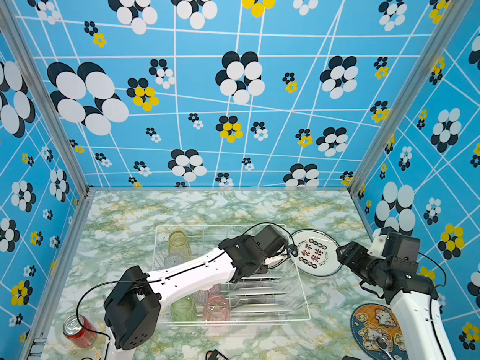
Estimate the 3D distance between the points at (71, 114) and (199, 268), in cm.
78.5
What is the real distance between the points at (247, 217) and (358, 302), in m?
0.475
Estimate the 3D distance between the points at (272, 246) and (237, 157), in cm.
59.7
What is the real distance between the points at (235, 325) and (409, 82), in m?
0.933
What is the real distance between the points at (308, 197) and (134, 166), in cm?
74.6
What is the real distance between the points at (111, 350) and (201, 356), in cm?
34.5
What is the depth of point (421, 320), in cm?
48.0
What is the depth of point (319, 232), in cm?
105.7
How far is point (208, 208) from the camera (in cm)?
116.0
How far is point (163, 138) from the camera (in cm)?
108.4
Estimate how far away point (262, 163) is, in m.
1.173
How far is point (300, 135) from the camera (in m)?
1.072
